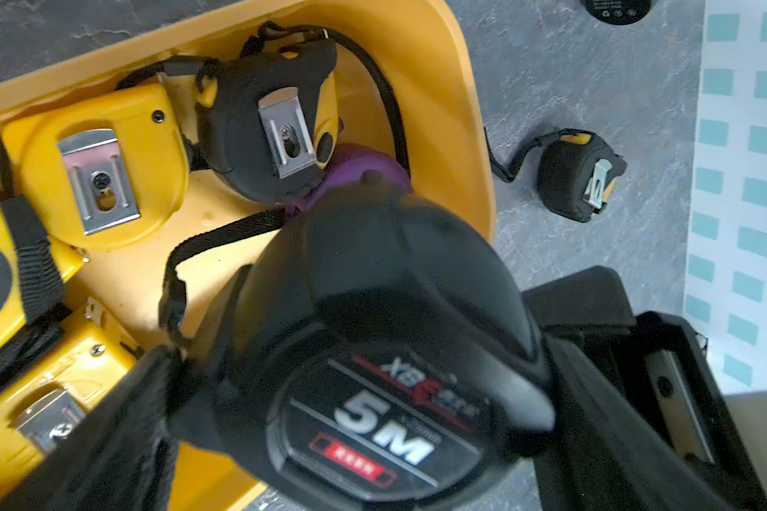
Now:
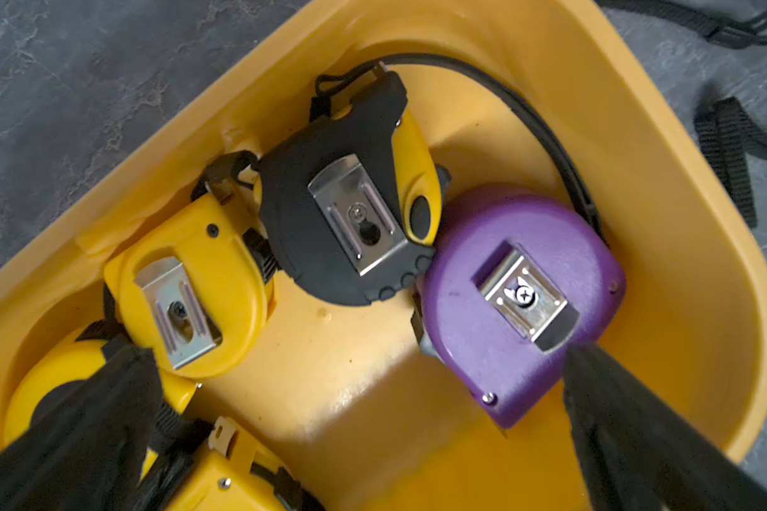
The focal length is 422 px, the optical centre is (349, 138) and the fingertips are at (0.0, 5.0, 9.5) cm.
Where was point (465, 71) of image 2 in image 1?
[362, 57]
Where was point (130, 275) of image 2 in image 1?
[50, 139]
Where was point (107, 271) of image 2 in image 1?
[10, 130]
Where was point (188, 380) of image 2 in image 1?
[78, 253]
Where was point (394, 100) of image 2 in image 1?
[329, 60]
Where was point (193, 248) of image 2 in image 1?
[133, 128]
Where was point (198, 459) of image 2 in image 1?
[70, 329]
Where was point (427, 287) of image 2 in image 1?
[310, 201]
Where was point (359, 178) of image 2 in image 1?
[294, 107]
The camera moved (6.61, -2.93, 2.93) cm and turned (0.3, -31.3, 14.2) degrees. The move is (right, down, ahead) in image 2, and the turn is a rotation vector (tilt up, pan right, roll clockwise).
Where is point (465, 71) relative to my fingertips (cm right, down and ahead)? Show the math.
Match in image 1: (362, 57)
Lens distortion: small
With the camera's turn undone = (362, 57) rotated by (-0.3, 31.3, -14.2) degrees = (594, 12)
Disparity in x = 594 - 465 = 129 px
Pixels from centre = 594 - 349 = 245 px
Depth = (focal length × move right - pixels from centre × move ahead) / disparity = (422 × 6.61 - 245 × 2.93) / 129 = (2789.42 - 717.85) / 129 = 2071.57 / 129 = 16.1 cm
Right of the camera = (x - centre x) × depth / focal length = (465 - 349) × 16.1 / 422 = 4.4 cm
Down from the camera = (y - centre y) × depth / focal length = (71 - 138) × 16.1 / 422 = -2.6 cm
Offset = (right, down, depth) - fingertips = (4.4, -2.6, 16.1) - (0.0, 5.0, 9.5) = (4.4, -7.6, 6.6) cm
If I closed now, would that point be between the fingertips? no
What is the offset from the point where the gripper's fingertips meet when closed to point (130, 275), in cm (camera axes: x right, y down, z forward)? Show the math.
Match in image 1: (50, 139)
Lens distortion: small
With the camera's turn undone = (50, 139) rotated by (-0.3, 31.3, -14.2) degrees = (325, 175)
Disparity in x = 325 - 130 = 195 px
Pixels from centre = 325 - 349 = -24 px
Depth = (focal length × move right - pixels from centre × move ahead) / disparity = (422 × 6.61 - (-24) × 2.93) / 195 = (2789.42 - (-70.32)) / 195 = 2859.74 / 195 = 14.7 cm
Right of the camera ≈ -7.6 cm
Down from the camera ≈ 4.5 cm
Offset = (right, down, depth) - fingertips = (-7.6, 4.5, 14.7) - (0.0, 5.0, 9.5) = (-7.6, -0.5, 5.2) cm
If I closed now, would that point be between the fingertips? no
